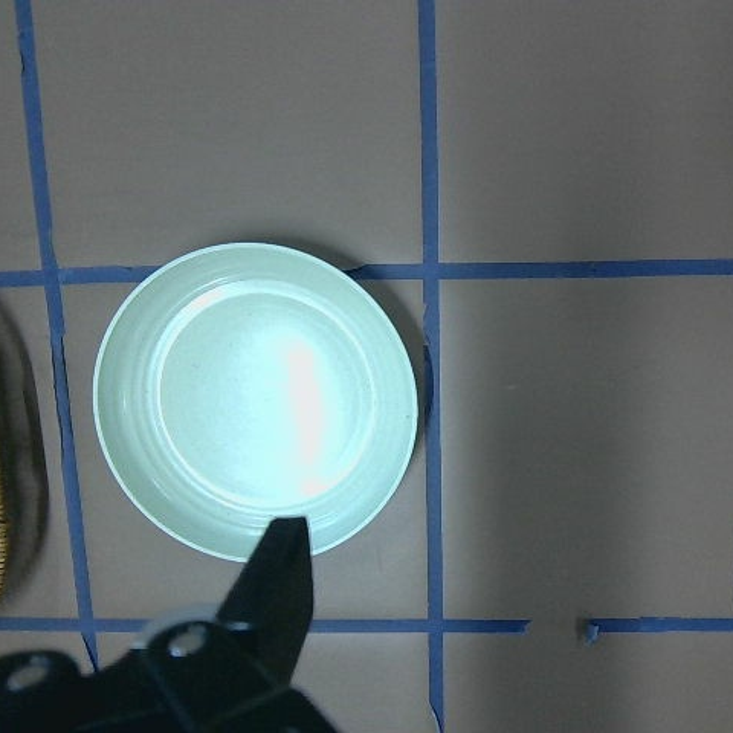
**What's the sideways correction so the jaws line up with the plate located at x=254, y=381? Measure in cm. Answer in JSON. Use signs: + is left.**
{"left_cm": 15.4}

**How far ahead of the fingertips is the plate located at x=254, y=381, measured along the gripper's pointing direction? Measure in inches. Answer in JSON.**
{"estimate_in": 11.2}

